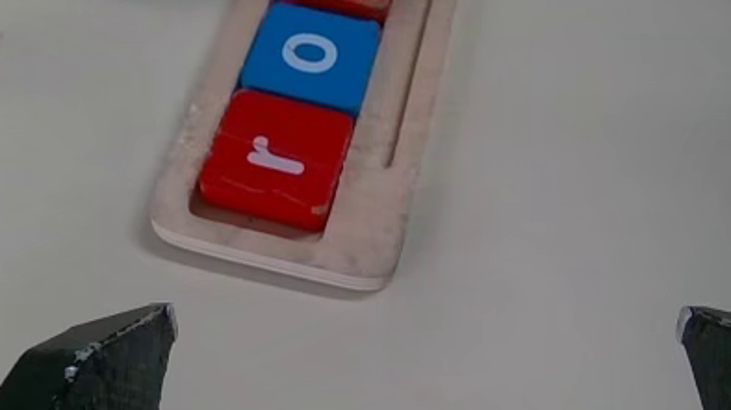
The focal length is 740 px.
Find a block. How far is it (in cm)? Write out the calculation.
Location: (312, 56)
Endpoints: (255, 40), (370, 70)
Size in the image = √((370 - 255)² + (70 - 40)²) = 119 px
Actual size ≈ 3.1 cm
Distance = focal length × actual size / size in the image = 740 × 3.1 / 119 = 19.3 cm
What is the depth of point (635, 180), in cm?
19.7
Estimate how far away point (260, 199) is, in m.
0.170
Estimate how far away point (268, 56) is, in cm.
18.9
